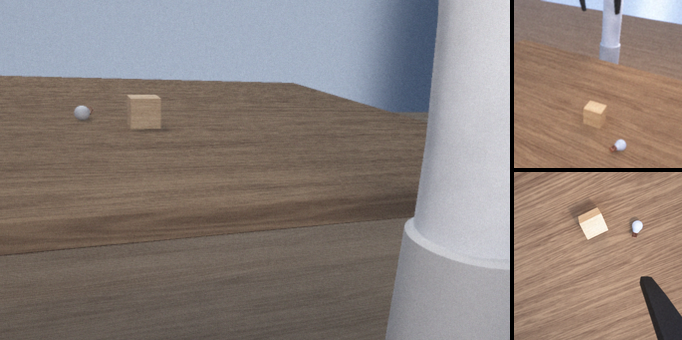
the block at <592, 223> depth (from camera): 30.5 centimetres
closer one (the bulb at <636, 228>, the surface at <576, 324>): the bulb at <636, 228>
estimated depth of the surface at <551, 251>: 36.9 centimetres
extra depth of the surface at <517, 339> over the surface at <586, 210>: 16.2 centimetres
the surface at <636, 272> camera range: 44.0 centimetres
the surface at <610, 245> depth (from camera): 38.6 centimetres
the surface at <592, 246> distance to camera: 38.0 centimetres
